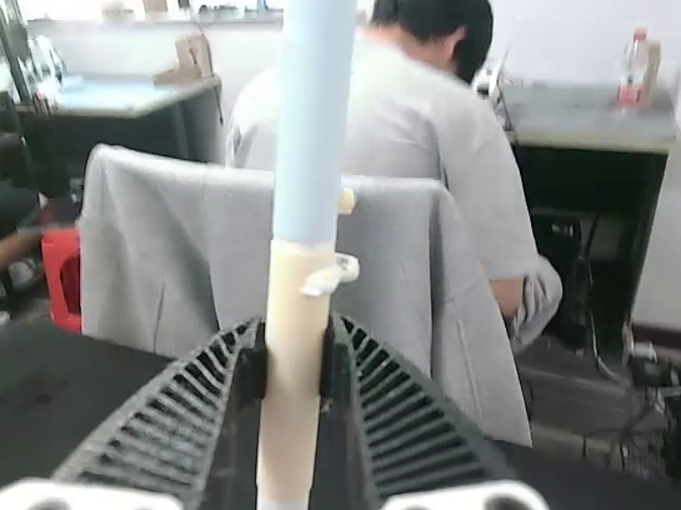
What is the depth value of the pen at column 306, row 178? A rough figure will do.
approximately 11 cm
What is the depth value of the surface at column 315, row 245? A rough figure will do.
approximately 12 cm
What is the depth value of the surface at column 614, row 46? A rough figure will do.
approximately 155 cm
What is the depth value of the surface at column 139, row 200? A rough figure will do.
approximately 67 cm
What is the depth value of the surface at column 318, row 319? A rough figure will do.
approximately 12 cm
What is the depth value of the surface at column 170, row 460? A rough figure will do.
approximately 9 cm
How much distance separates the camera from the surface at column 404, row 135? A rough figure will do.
approximately 63 cm
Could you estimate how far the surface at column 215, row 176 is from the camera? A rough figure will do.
approximately 63 cm
